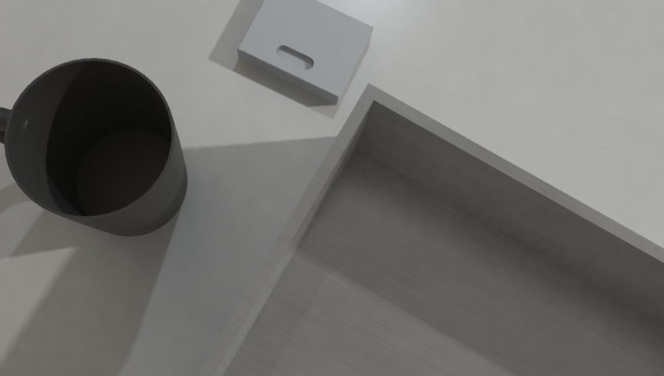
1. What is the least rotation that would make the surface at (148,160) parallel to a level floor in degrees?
about 0°
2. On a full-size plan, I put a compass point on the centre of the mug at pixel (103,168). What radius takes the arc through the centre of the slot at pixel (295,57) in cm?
about 11.1 cm
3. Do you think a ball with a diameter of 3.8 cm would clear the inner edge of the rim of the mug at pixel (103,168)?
yes
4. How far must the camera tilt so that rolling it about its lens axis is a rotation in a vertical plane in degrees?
about 78°
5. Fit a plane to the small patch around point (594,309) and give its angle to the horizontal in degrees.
about 0°
